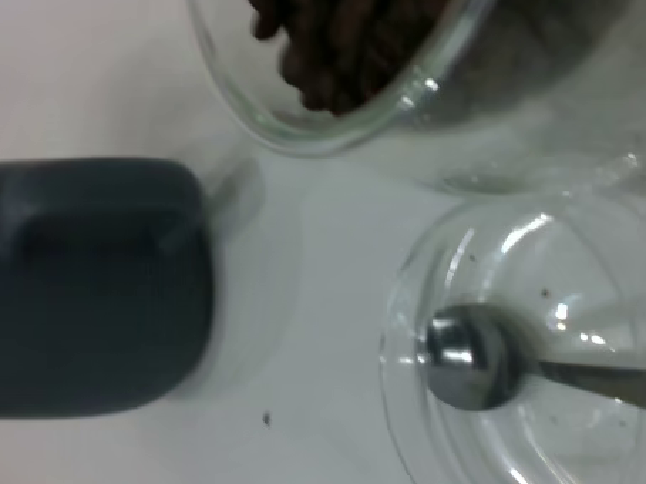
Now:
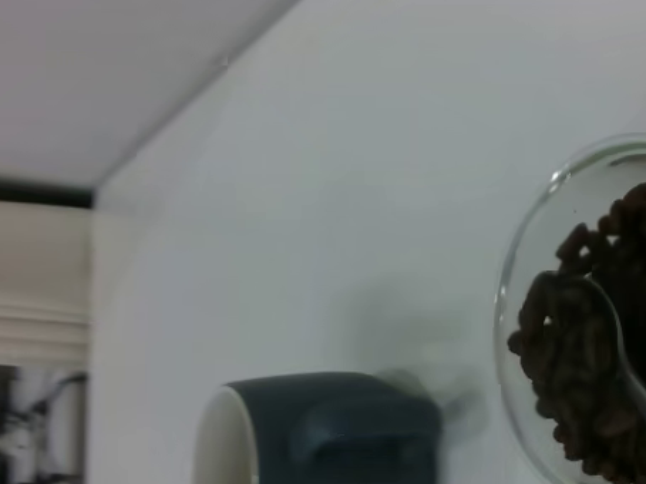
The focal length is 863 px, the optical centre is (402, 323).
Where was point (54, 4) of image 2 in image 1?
out of view
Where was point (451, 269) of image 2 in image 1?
[210, 11]
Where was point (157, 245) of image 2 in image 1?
out of view
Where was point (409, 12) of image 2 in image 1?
out of view
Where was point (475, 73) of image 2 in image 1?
out of view
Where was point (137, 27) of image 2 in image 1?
out of view
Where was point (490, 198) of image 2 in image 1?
out of view
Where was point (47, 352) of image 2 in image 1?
out of view
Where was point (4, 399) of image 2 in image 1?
out of view
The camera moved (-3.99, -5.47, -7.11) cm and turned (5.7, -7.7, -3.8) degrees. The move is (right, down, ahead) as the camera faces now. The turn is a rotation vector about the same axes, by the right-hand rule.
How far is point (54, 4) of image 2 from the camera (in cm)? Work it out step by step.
Same point in image 1: out of view, so can't triangulate
Depth by eye ≈ 55.3 cm
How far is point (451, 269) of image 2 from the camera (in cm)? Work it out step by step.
Same point in image 1: (210, 11)
Lens distortion: small
Corrected for the turn = (210, 11) rotated by (-5.7, 7.7, 3.8) degrees = (350, 102)
Parallax in y = 102 - 269 = -167 px
Pixels from centre = 102 - 323 = -221 px
Depth = (focal length × move down - pixels from centre × move ahead) / parallax = (863 × (-5.47) - (-221) × (-7.11)) / (-167) = (-4720.61 - 1571.31) / (-167) = -6291.92 / (-167) = 37.7 cm
